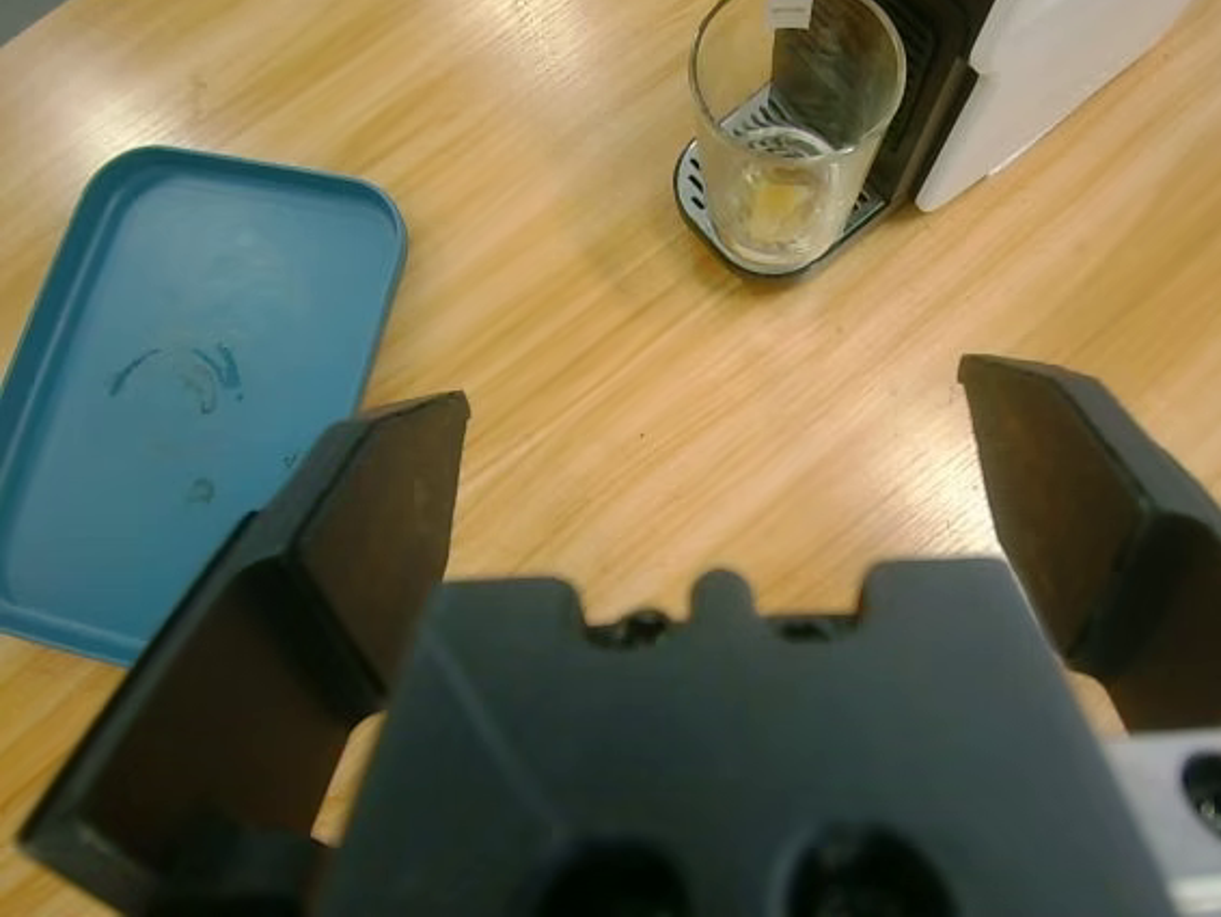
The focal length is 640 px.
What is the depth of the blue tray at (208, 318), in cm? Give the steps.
Real size ≈ 24.4 cm
Opposite edges: (93, 656), (258, 162)
Size in the image = sqrt((258 - 93)^2 + (656 - 162)^2) = 521 px
Distance from the camera = focal length * real size / size in the image = 640 * 24.4 / 521 = 30.0 cm
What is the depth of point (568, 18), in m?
0.344
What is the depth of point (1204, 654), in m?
0.068
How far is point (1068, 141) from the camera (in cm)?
32.8
